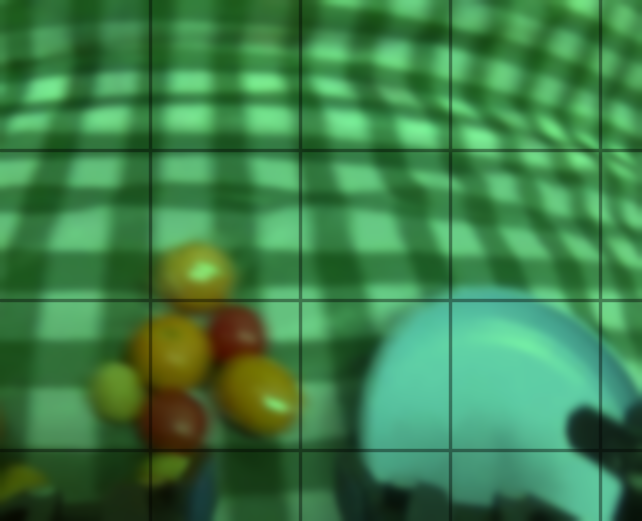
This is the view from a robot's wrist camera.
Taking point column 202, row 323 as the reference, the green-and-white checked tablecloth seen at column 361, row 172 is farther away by 12 cm.
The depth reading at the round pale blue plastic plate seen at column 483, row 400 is 26 cm.
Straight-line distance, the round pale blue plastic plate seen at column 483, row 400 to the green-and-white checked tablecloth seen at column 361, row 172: 19 cm.
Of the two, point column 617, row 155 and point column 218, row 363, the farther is point column 617, row 155.
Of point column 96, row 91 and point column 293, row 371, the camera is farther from point column 96, row 91.
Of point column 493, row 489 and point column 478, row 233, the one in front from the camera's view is point column 493, row 489.
